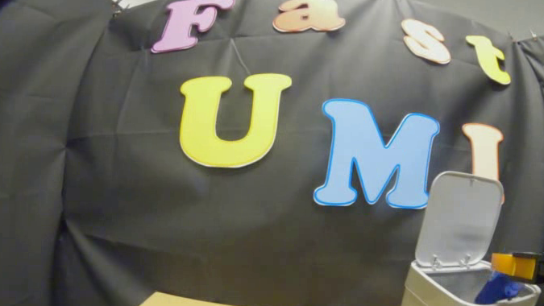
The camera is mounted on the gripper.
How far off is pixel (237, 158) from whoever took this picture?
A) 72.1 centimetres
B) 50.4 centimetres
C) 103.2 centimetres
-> A)
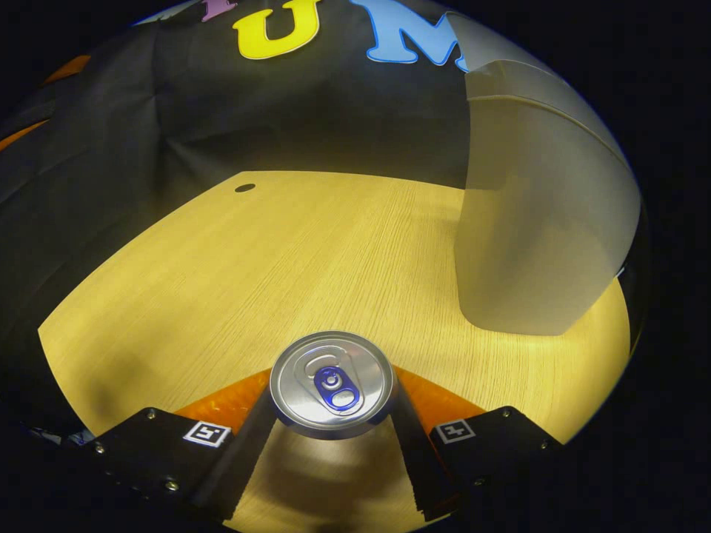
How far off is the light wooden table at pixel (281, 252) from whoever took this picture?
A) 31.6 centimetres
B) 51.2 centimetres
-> A)
